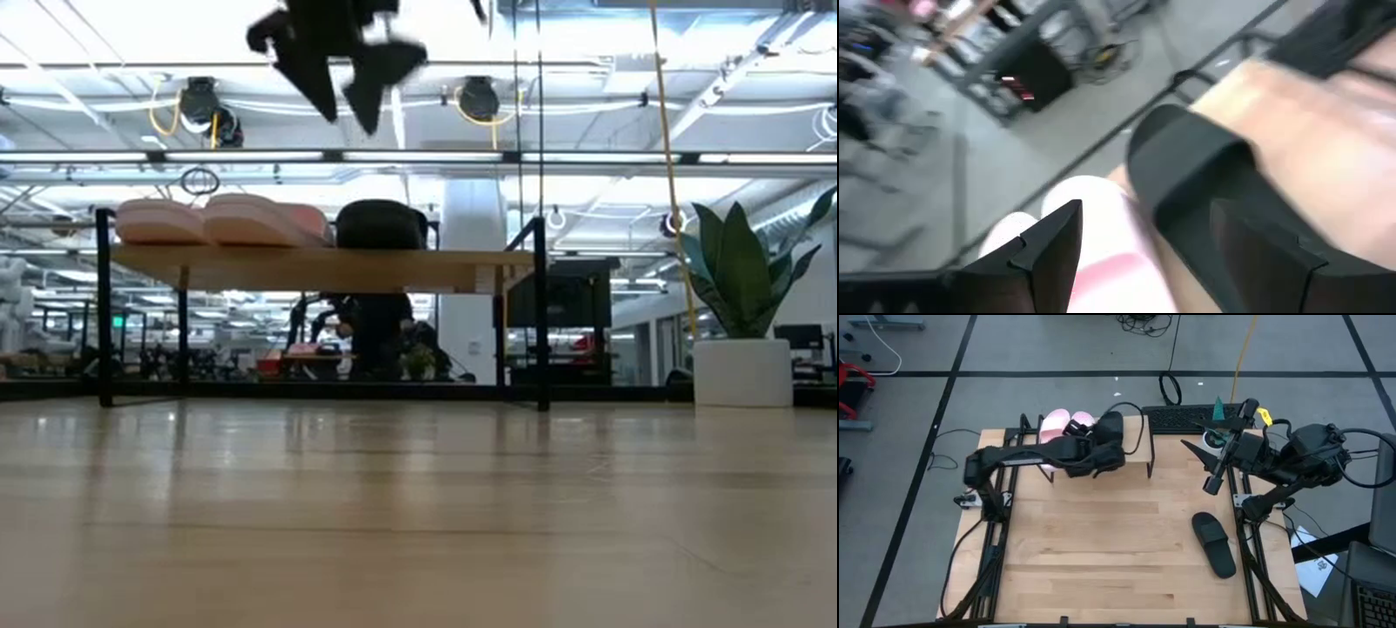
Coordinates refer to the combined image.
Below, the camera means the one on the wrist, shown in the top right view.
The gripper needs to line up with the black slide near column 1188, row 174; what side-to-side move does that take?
38 millimeters right
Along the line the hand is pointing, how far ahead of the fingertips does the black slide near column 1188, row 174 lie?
about 88 millimeters
